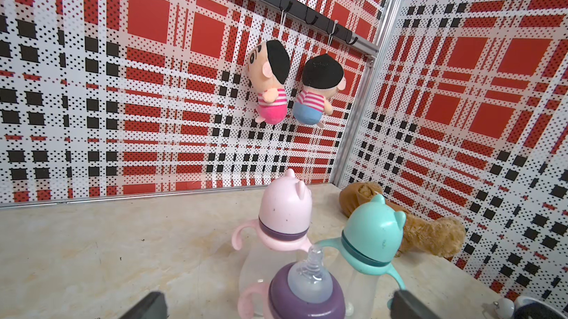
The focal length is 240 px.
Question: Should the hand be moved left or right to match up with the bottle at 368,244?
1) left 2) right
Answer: 2) right

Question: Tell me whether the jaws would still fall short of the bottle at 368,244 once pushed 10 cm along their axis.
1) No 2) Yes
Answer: 2) Yes

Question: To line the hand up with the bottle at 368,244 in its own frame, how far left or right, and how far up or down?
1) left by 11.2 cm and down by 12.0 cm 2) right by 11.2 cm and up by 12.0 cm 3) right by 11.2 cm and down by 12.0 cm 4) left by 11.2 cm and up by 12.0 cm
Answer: 3) right by 11.2 cm and down by 12.0 cm

